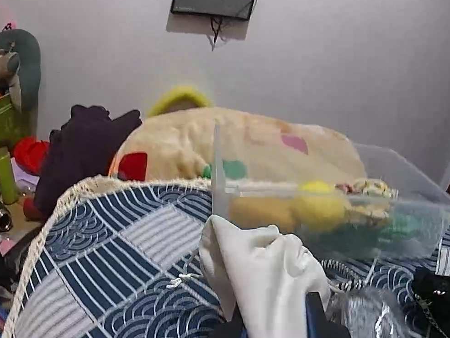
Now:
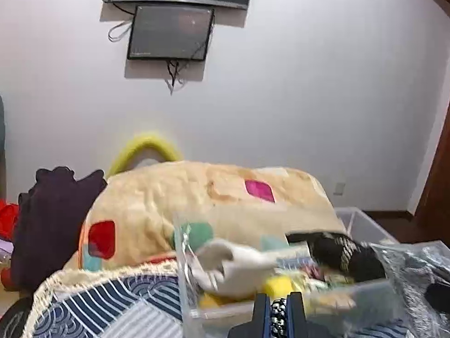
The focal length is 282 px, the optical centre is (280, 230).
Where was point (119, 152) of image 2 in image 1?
[155, 101]
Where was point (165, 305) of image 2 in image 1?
[193, 211]
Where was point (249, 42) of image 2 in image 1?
[294, 7]
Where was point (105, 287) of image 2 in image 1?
[134, 192]
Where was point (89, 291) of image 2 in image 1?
[116, 193]
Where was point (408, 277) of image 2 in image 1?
moved
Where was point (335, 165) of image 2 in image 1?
[369, 138]
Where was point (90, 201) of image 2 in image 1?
[124, 136]
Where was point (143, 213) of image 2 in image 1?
[177, 147]
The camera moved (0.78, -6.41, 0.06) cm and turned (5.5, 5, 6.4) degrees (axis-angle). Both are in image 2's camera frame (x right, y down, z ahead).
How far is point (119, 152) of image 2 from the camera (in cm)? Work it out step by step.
Same point in image 1: (155, 101)
Lens distortion: too large to triangulate
Estimated depth ~ 128.4 cm
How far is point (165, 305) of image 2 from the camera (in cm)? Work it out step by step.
Same point in image 1: (193, 211)
Lens distortion: too large to triangulate
Estimated depth ~ 28.9 cm
